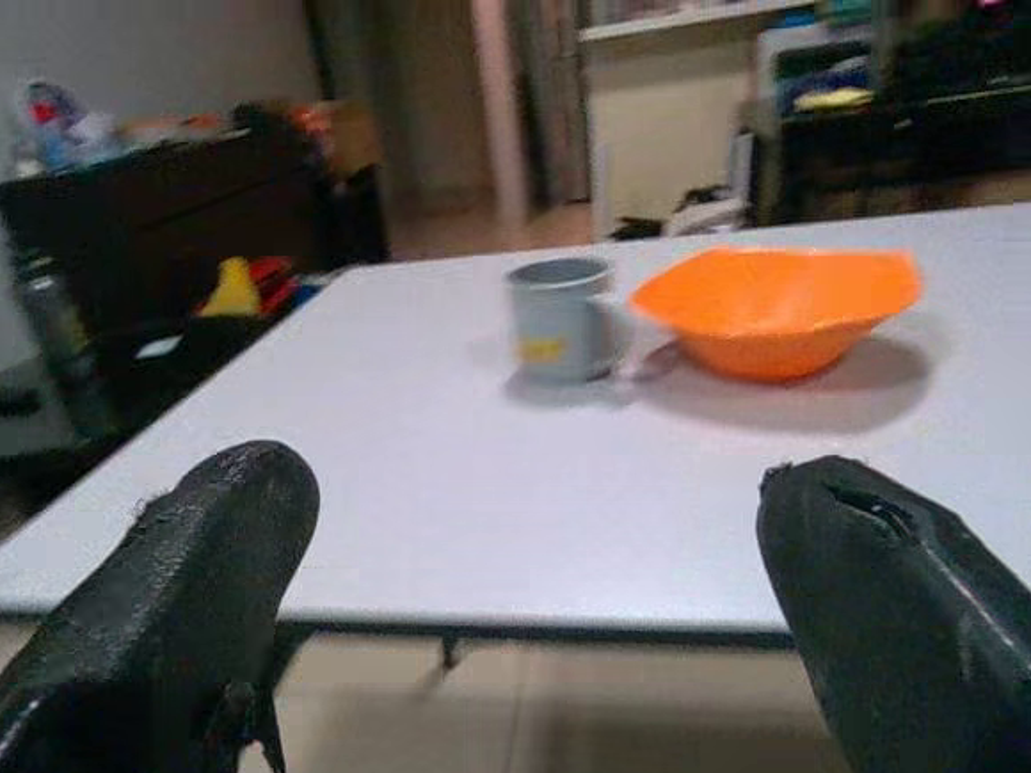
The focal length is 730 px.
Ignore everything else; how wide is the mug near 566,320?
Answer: 2.7 in
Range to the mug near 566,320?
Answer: 19.5 in
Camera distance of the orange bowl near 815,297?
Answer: 21.6 in
